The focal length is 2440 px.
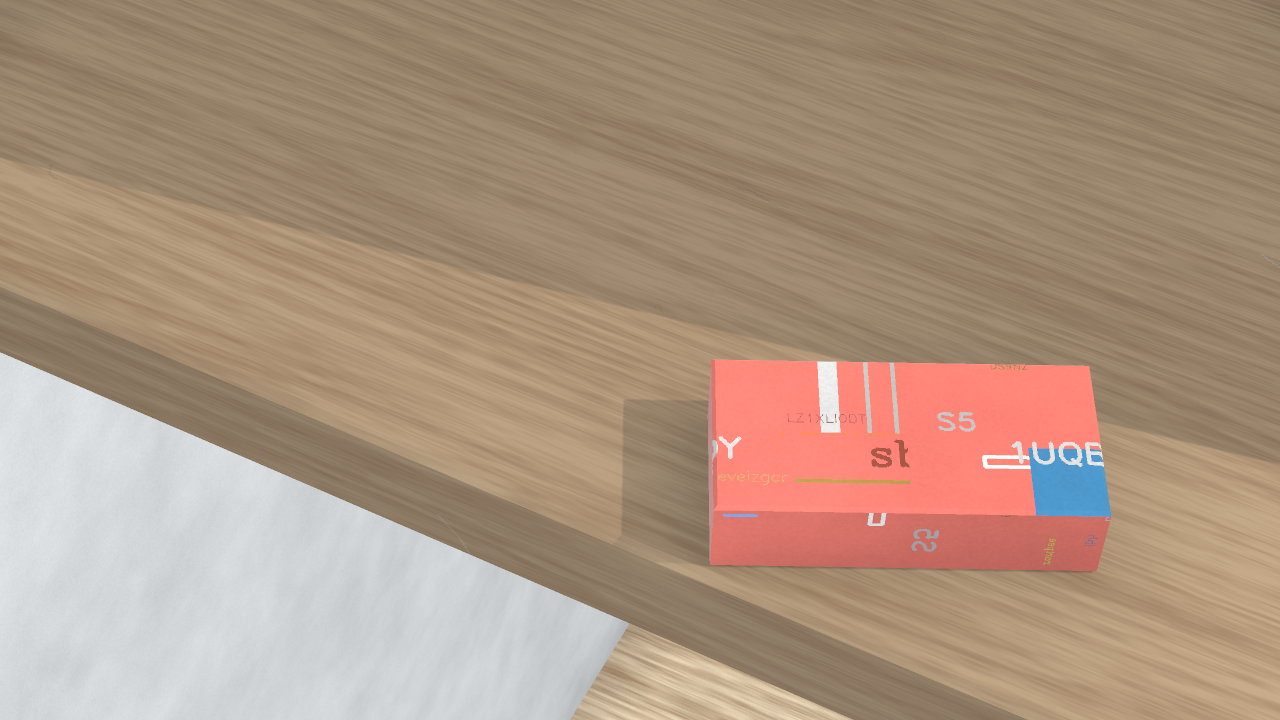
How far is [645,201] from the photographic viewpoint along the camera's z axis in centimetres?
57.5

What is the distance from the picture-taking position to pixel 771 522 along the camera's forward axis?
0.49 metres

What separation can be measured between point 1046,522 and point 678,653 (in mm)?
983

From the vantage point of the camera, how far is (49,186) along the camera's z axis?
0.57 m

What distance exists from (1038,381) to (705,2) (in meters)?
0.16

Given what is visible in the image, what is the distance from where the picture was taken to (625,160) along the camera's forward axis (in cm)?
58.4

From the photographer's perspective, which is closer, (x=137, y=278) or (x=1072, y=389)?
(x=1072, y=389)

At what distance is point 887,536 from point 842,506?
0.043 feet

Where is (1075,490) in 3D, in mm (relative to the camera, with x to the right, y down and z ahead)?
(88, 26, 495)

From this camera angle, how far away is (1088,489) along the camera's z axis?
1.626ft

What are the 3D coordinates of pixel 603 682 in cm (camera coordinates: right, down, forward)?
(-2.2, 19.2, 145.0)

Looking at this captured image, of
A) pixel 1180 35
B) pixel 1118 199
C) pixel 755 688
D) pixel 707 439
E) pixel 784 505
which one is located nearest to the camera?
pixel 784 505

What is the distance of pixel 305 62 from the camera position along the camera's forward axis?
1.982ft

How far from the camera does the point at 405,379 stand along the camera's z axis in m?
0.54

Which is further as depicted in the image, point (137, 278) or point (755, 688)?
point (755, 688)

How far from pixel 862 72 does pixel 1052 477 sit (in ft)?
0.48

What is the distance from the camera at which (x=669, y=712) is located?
1438 mm
